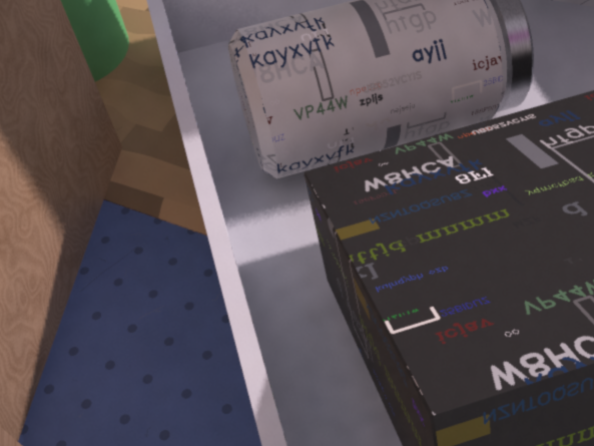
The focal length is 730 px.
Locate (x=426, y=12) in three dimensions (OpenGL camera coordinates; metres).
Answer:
(0.064, 0.104, -0.359)

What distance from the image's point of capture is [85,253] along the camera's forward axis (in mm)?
394

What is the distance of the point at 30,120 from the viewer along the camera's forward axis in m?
0.331

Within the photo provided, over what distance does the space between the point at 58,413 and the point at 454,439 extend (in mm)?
210

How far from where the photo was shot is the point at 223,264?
289 mm

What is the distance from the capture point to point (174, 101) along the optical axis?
0.347 meters

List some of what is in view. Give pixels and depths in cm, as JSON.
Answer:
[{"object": "jar", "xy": [381, 70], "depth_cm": 35.2}]

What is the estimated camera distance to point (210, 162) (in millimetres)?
419

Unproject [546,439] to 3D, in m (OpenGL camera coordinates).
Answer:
(0.073, -0.063, -0.210)

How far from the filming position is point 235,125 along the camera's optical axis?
17.14 inches

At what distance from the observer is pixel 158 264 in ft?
1.263

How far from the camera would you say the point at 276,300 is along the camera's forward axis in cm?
36.1

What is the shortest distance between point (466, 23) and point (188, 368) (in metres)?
0.215
